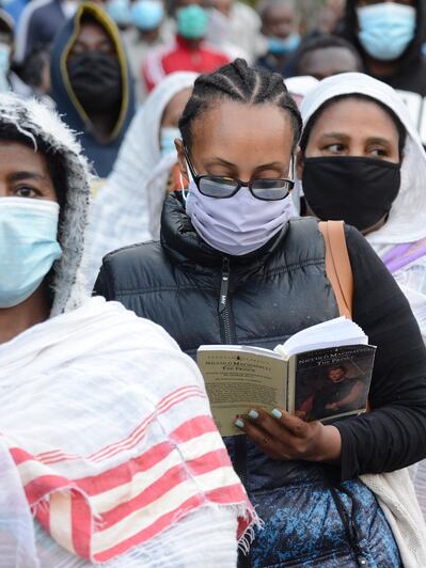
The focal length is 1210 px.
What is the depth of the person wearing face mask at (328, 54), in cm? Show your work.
Endpoints: (283, 71), (360, 57)
Physical span ≈ 31.9 cm
Span in pixels = sqrt((360 - 283)^2 + (71 - 57)^2) = 78 px
Distance from the camera = focal length * physical span / span in pixels = 1210 * 31.9 / 78 = 494.9 cm
